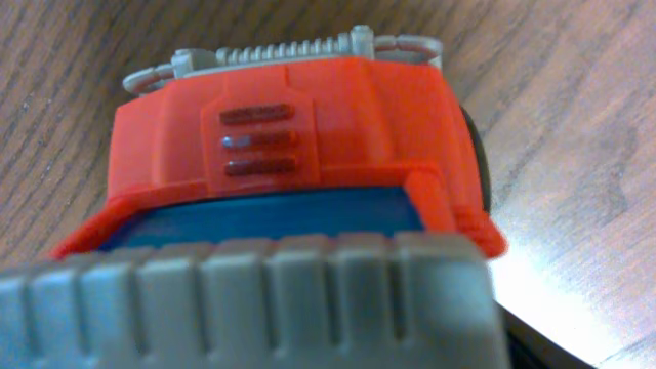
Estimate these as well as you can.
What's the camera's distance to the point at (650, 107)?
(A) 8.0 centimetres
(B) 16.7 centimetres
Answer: (A)
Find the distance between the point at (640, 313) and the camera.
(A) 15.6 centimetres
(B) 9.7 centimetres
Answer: (B)
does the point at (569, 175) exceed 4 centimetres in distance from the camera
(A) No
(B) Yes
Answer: (B)
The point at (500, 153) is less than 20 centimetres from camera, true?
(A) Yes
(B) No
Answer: (A)
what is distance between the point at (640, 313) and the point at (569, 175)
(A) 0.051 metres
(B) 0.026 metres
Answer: (A)
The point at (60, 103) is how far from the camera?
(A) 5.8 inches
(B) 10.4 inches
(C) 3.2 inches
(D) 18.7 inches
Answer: (C)
